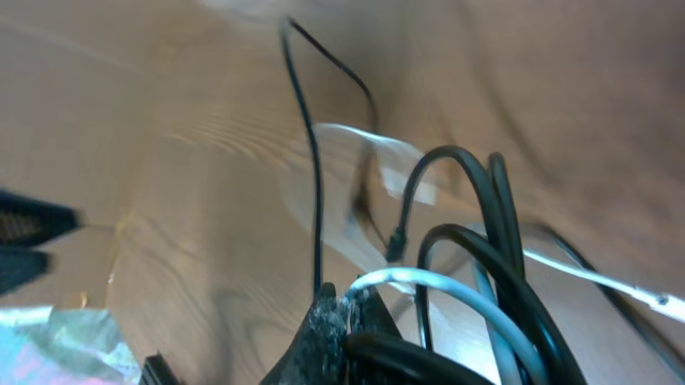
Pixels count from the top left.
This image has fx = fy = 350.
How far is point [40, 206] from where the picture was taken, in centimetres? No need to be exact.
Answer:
Around 24 centimetres
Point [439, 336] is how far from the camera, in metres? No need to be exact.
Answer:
Around 0.28 metres
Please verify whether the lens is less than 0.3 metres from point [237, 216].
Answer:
No
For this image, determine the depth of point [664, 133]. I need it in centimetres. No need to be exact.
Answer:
Around 21 centimetres
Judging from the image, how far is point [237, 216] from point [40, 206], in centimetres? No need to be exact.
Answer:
Around 29 centimetres
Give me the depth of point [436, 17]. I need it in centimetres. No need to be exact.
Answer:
Around 34 centimetres
